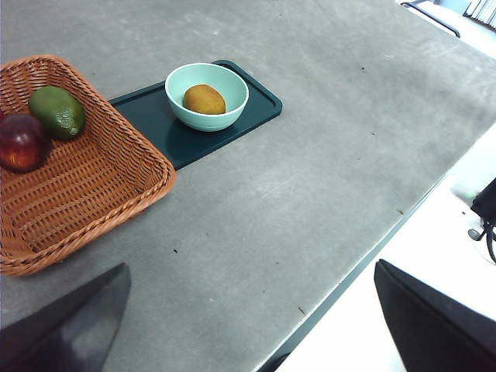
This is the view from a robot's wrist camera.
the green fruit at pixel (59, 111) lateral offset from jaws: left 238 mm
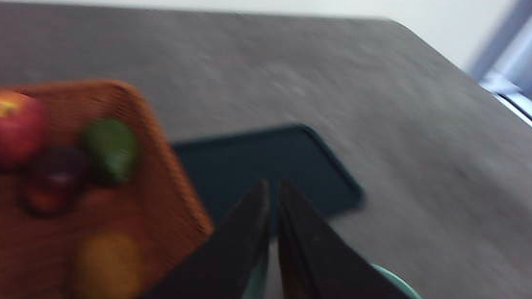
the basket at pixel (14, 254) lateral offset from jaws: left 225 mm
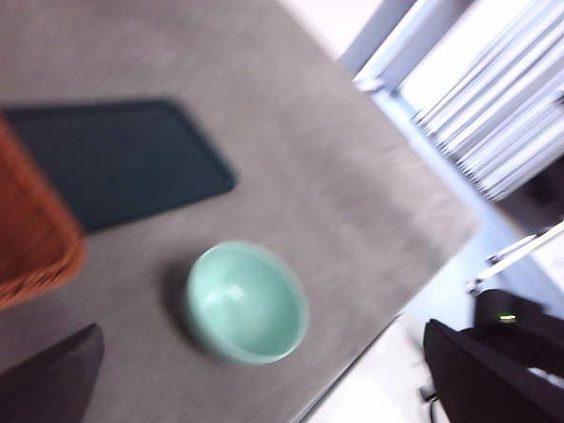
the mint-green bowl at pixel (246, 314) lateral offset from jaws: left 21 mm
